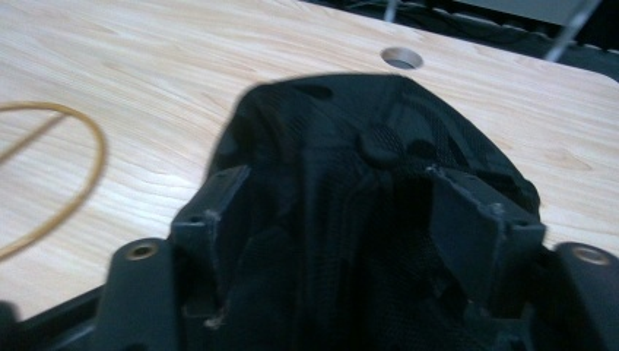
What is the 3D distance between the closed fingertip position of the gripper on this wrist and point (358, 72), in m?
0.271

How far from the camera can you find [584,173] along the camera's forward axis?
0.895 ft

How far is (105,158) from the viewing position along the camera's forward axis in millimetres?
245

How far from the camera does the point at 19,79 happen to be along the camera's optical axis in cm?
29.9

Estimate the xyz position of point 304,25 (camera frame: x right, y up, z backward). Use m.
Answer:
(-0.006, 0.194, -0.411)

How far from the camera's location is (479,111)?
0.319 m

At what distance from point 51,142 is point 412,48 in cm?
38.4

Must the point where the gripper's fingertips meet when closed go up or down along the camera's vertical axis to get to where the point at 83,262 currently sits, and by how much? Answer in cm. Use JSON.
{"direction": "down", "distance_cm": 4.7}

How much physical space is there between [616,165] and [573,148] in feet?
0.116

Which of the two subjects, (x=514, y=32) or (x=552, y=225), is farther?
(x=514, y=32)

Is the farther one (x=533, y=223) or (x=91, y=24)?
(x=91, y=24)

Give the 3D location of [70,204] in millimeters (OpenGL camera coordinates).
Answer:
(-164, -20, -217)

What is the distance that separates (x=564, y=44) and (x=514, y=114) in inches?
56.22

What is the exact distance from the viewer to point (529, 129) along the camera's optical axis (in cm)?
30.6

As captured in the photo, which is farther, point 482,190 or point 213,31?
point 213,31

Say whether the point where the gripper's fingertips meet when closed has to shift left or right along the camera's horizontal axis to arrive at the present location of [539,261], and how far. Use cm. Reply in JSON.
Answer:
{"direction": "right", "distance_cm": 4.1}

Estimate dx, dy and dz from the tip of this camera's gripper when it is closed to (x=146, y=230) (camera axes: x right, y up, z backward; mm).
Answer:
(-116, -30, -97)

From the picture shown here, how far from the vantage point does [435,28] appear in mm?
1754

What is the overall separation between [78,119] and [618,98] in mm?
549

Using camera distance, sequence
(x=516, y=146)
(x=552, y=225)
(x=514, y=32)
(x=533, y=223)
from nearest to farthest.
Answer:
(x=533, y=223)
(x=552, y=225)
(x=516, y=146)
(x=514, y=32)

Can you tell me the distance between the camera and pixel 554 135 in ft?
0.996

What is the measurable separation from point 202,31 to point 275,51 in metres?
0.098

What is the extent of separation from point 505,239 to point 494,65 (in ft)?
1.275

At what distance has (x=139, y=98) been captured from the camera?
295 mm

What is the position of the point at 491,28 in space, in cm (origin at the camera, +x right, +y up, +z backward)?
(103.4, 83.0, -178.6)

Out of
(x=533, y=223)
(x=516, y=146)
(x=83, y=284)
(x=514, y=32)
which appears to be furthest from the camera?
(x=514, y=32)

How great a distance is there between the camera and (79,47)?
34.2 cm
